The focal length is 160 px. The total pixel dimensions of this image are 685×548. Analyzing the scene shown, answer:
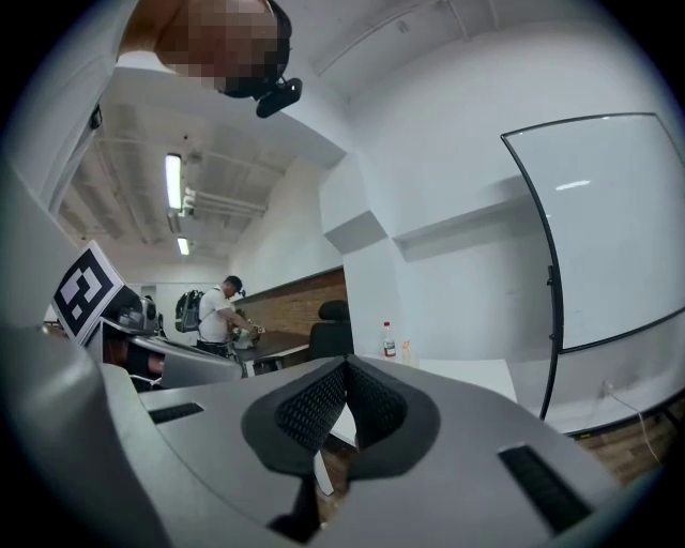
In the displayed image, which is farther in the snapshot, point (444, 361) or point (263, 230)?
point (263, 230)

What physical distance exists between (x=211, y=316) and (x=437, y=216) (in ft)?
6.078

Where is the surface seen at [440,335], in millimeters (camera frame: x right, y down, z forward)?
(554, 359, 826)

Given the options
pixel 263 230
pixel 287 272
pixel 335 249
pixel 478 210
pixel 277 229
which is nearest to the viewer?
pixel 478 210

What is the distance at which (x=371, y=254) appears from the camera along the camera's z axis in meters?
0.967

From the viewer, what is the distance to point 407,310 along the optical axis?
87.3cm

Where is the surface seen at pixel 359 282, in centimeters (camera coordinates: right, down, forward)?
(9.2, 5.4, 103.3)

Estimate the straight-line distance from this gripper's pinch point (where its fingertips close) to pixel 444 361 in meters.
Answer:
0.824

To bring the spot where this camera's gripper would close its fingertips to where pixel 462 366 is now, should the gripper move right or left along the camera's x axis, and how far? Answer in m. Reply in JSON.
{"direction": "right", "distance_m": 0.523}

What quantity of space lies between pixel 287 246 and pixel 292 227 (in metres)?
0.234

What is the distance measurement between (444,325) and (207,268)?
5.946 metres

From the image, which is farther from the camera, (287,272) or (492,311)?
(287,272)

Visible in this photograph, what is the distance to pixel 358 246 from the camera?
1031 millimetres

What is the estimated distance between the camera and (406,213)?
0.840 meters

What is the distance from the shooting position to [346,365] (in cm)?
10.2

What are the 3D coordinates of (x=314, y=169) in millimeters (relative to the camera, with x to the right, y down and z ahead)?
(-323, -1100, 1526)

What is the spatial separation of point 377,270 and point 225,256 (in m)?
5.543

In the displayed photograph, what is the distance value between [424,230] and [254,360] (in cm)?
150.8

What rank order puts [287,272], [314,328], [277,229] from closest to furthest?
[314,328] → [287,272] → [277,229]

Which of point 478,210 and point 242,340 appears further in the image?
point 242,340

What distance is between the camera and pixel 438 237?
2.795 ft

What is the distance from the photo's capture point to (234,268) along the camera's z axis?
3.882m

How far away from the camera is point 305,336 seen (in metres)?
1.757

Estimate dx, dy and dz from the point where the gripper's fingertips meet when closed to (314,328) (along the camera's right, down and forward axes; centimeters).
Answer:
(-27.3, 44.7, 132.3)

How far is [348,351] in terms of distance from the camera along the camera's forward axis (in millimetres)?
1087

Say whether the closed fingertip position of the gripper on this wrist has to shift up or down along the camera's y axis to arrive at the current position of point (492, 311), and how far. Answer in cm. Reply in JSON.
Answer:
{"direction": "down", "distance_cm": 14.2}

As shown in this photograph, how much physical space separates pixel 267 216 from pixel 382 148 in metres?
2.052
